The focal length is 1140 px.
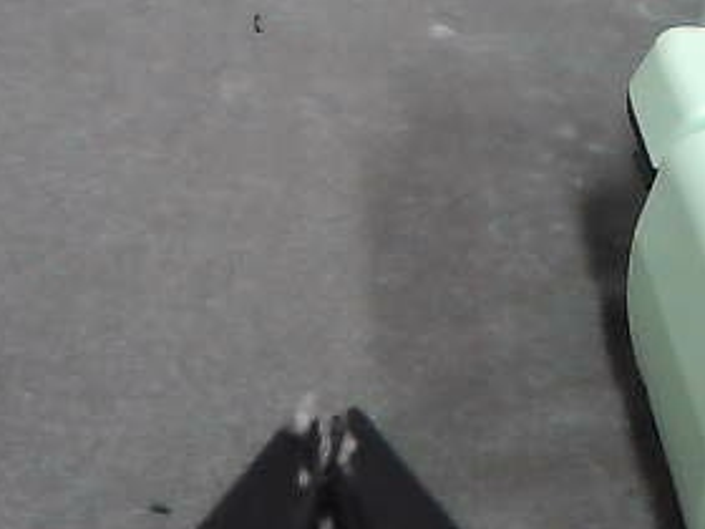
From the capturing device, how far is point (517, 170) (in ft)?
1.266

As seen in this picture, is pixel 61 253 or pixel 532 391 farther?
pixel 61 253

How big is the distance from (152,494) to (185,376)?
1.50 inches

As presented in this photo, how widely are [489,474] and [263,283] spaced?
3.40 inches

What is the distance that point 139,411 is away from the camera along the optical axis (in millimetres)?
282

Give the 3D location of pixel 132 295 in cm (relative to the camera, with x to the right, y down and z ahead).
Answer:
(-6.0, 0.9, 31.4)

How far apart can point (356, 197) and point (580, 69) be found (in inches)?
5.37

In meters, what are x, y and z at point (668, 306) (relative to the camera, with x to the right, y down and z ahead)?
(0.073, 0.009, 0.268)

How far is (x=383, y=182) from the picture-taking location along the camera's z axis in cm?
37.2

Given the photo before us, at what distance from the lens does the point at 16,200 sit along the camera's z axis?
0.342 m

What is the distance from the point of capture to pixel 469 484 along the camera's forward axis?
27.5 centimetres

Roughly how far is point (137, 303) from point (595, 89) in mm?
213

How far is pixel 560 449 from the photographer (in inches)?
11.31

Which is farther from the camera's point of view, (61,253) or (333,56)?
(333,56)

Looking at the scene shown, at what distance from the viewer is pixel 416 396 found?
296 millimetres

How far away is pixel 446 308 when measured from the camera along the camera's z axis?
32.5cm

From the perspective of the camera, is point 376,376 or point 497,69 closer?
point 376,376

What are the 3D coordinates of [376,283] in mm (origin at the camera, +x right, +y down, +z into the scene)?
(7, 5, 330)

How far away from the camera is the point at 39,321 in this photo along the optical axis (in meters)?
0.303

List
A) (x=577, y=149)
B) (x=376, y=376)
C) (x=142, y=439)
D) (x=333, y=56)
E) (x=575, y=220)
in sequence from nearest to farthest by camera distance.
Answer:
(x=142, y=439) < (x=376, y=376) < (x=575, y=220) < (x=577, y=149) < (x=333, y=56)

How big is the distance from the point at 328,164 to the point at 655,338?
136 millimetres

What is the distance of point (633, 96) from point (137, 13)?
0.217 m

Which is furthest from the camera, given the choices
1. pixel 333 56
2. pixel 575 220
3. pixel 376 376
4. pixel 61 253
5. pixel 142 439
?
pixel 333 56
